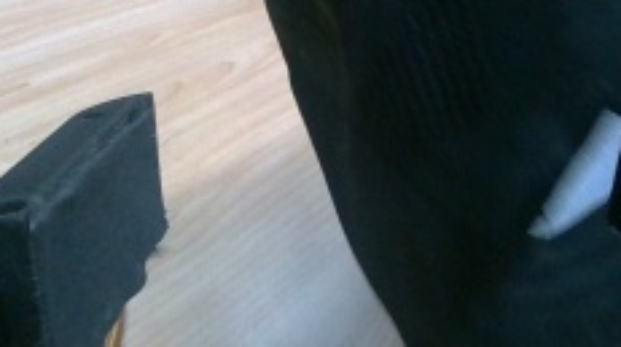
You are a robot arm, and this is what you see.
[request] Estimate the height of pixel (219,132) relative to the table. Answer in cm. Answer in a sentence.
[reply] Pixel (219,132) is 0.0 cm above the table.
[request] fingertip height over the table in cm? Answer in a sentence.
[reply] The fingertips are 15.5 cm off the table.
